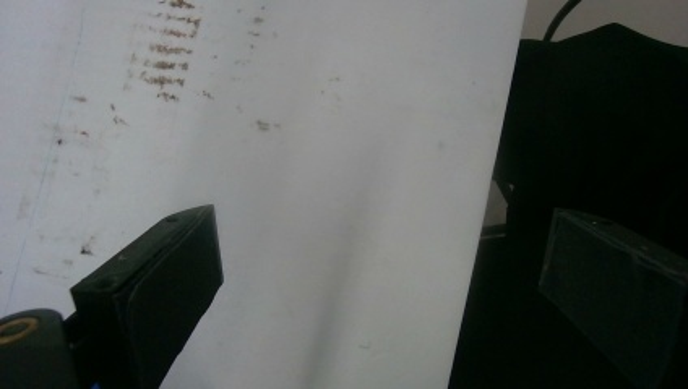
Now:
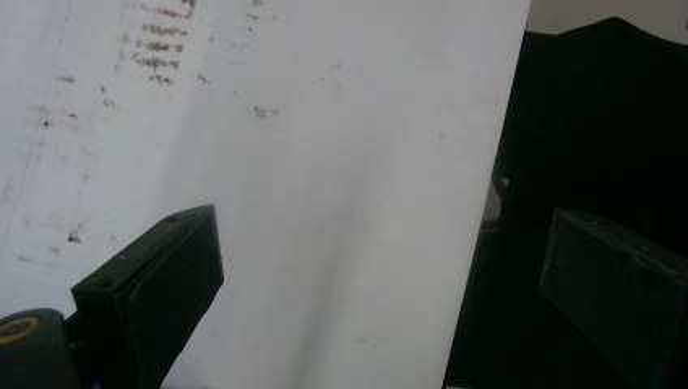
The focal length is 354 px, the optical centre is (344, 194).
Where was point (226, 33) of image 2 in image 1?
[229, 50]
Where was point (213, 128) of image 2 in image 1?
[218, 142]
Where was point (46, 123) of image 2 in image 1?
[59, 142]
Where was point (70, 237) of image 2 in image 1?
[83, 250]
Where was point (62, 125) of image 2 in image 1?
[74, 143]
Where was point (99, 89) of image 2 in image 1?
[109, 108]
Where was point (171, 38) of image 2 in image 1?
[176, 56]
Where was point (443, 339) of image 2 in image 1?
[447, 345]
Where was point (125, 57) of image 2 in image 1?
[134, 76]
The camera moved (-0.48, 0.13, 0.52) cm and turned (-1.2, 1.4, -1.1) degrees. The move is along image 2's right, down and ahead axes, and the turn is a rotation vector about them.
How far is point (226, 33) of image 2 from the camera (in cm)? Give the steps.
Same point in image 1: (229, 50)
Lens distortion: small
Corrected for the turn = (229, 50) rotated by (1.2, -1.4, 1.1) degrees = (221, 38)
Shift in x = 221 - 226 = -5 px, too small to triangulate
Estimated depth: about 23.3 cm
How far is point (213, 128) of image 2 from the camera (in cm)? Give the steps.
Same point in image 1: (218, 142)
Lens distortion: small
Corrected for the turn = (218, 142) rotated by (1.2, -1.4, 1.1) degrees = (209, 131)
Shift in x = 209 - 213 = -4 px, too small to triangulate
Estimated depth: about 23.0 cm
